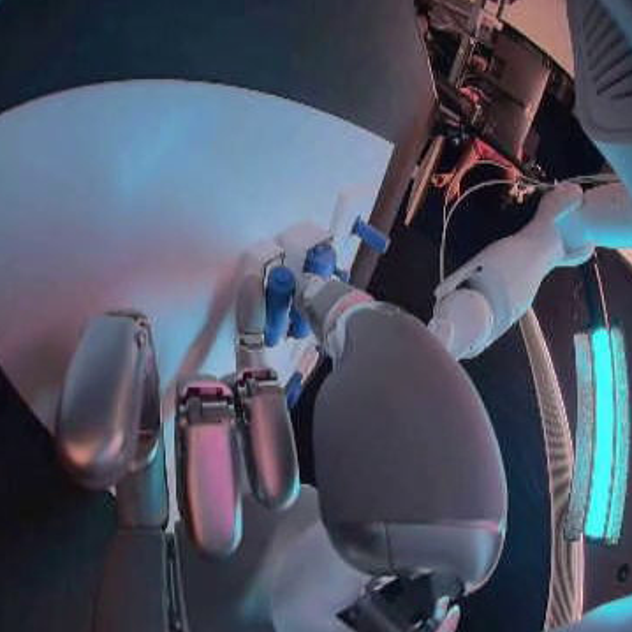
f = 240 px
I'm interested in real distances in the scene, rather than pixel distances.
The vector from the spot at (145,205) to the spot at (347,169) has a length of 6.6 inches.
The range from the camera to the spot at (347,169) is 7.5 inches.
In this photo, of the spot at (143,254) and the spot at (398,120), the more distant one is the spot at (398,120).
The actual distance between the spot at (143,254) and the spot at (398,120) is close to 12.5 inches.
